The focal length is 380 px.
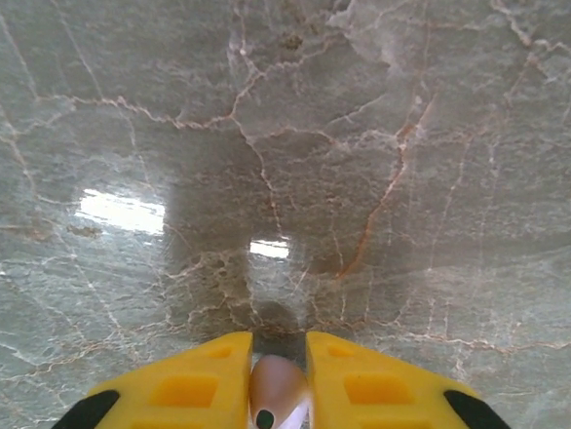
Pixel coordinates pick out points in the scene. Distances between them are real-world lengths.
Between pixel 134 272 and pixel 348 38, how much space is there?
0.212 ft

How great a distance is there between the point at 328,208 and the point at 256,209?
0.01 meters

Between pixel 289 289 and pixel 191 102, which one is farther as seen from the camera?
pixel 289 289

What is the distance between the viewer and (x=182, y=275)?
0.279 feet

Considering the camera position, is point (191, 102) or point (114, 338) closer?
point (191, 102)

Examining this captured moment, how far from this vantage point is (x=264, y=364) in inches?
3.59

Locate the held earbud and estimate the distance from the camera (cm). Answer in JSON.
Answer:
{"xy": [278, 387], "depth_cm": 8.7}

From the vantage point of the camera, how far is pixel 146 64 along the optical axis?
0.06 m

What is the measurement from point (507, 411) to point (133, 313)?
0.371ft

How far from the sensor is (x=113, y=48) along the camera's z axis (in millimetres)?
61

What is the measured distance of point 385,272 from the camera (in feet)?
0.29

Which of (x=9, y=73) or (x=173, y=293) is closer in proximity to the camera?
(x=9, y=73)

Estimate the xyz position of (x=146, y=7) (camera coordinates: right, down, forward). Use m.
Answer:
(-0.022, -0.033, 0.058)

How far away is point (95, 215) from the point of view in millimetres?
77

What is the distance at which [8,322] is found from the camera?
3.54 inches

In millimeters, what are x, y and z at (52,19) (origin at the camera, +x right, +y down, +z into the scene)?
(-37, -31, 59)

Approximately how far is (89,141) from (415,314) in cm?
8.2

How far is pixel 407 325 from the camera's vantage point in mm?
96
